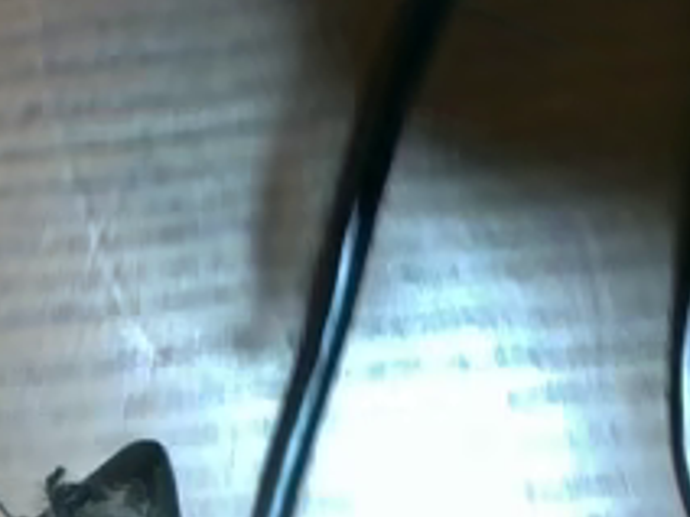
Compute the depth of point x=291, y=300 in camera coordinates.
approx. 114 mm

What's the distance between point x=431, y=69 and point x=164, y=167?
approx. 29 mm

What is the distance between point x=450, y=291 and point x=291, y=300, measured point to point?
approx. 17 mm

